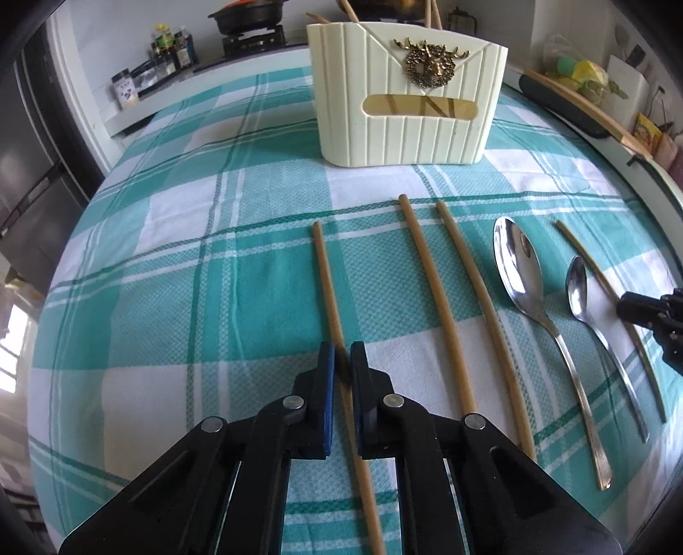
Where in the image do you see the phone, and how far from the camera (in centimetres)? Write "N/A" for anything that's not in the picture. N/A
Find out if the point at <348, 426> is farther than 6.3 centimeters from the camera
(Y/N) Y.
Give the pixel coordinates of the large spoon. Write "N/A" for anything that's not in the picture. <518, 265>
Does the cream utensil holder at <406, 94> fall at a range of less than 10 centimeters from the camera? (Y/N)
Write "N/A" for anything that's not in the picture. N.
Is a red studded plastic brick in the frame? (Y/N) N.
